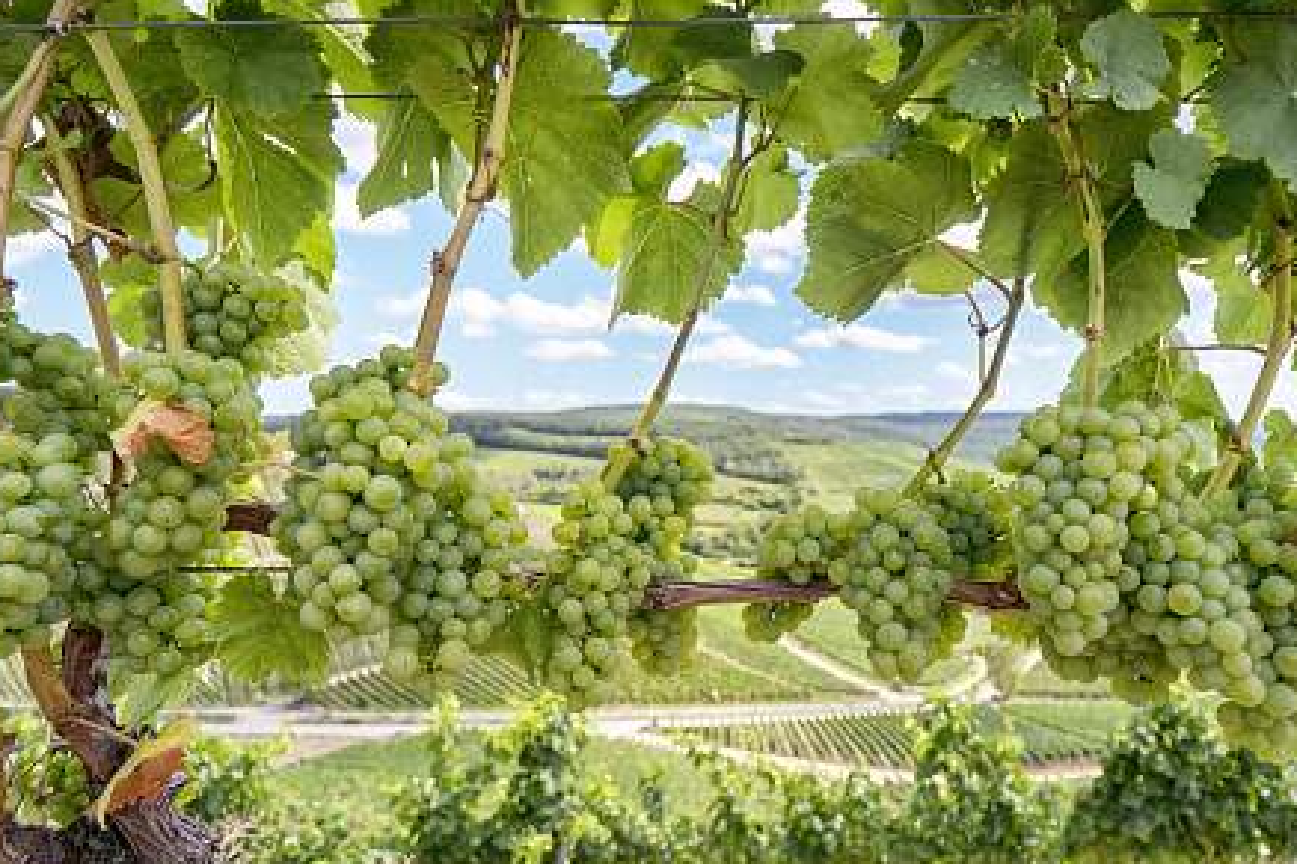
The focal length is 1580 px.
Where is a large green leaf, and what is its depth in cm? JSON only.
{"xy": [559, 146], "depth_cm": 87.7}
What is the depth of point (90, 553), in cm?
72.5
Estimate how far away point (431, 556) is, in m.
0.73
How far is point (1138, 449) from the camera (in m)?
0.73
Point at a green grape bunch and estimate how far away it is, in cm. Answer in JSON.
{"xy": [396, 524], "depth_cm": 71.1}
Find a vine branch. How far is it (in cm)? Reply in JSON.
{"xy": [149, 188], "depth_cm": 76.4}
